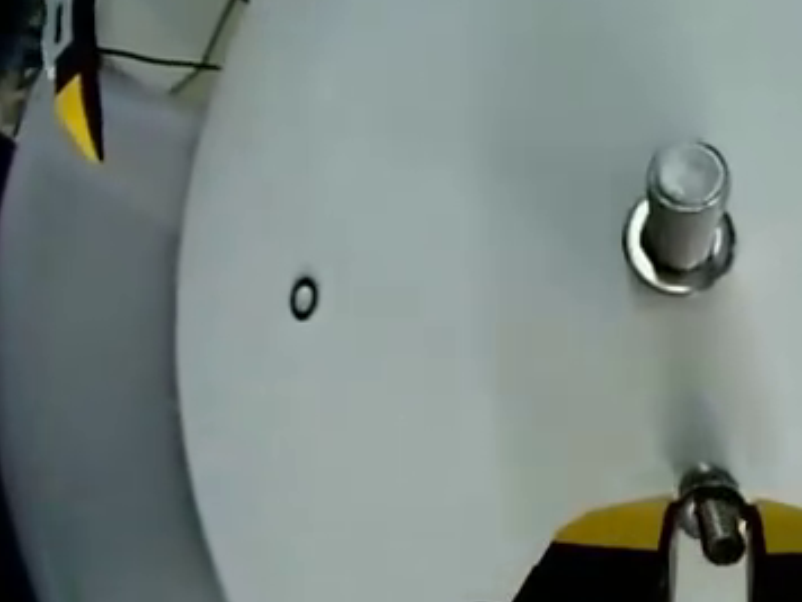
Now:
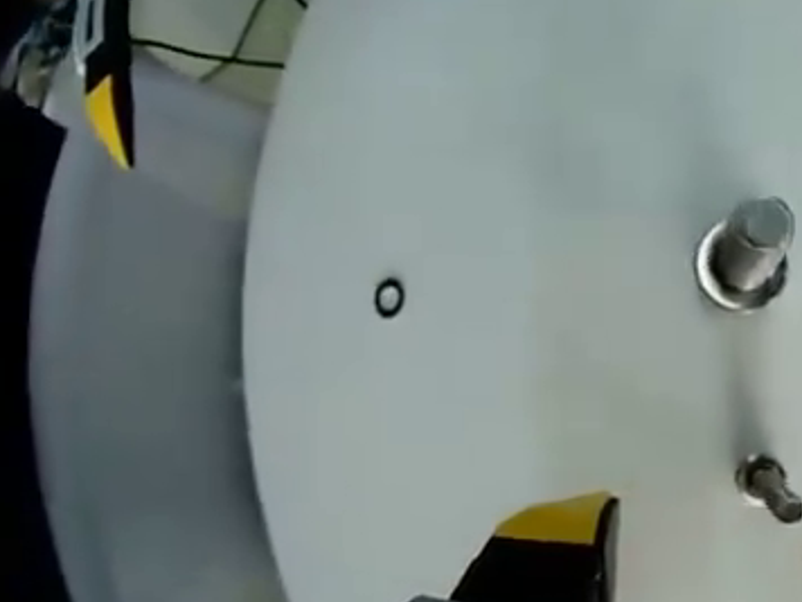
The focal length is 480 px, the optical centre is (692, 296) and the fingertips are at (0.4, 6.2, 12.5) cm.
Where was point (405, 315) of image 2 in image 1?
[323, 317]
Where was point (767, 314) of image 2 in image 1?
[714, 296]
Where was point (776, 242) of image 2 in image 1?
[705, 198]
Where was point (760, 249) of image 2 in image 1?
[687, 209]
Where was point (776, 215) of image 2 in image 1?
[702, 163]
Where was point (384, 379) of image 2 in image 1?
[307, 389]
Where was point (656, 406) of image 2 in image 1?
[589, 408]
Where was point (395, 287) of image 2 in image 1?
[309, 286]
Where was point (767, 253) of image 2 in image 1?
[698, 216]
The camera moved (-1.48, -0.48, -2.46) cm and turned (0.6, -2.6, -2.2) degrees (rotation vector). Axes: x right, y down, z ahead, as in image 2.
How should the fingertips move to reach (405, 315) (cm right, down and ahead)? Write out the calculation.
In image 1: (323, 317)
Lens distortion: too large to triangulate
Estimated depth ≈ 19.0 cm
Right of the camera ≈ -13.0 cm
Down from the camera ≈ 0.8 cm
From the fingertips = (right, down, depth) - fingertips = (-13.0, 0.8, 19.0) - (0.4, 6.2, 12.5) = (-13.4, -5.4, 6.5) cm
If I closed now, would that point be between the fingertips? no
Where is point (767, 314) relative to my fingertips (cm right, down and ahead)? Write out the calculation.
In image 1: (714, 296)
Lens distortion: small
Without the rotation = (714, 296) rotated by (-0.6, 2.6, 2.2) degrees = (736, 302)
Shift in x = 736 - 767 = -31 px
Pixels from centre = 736 - 692 = 44 px
Depth = (focal length * move right - pixels from centre * move ahead) / shift = (480 * (-1.48) - 44 * (-2.46)) / (-31) = (-710.4 - (-108.24)) / (-31) = -602.16 / (-31) = 19.4 cm
Right of the camera = (x - centre x) * depth / focal length = (767 - 692) * 19.4 / 480 = 3.0 cm
Down from the camera = (y - centre y) * depth / focal length = (314 - 296) * 19.4 / 480 = 0.7 cm
From the fingertips = (right, down, depth) - fingertips = (3.0, 0.7, 19.4) - (0.4, 6.2, 12.5) = (2.6, -5.5, 6.9) cm
If I closed now, would that point be between the fingertips? no
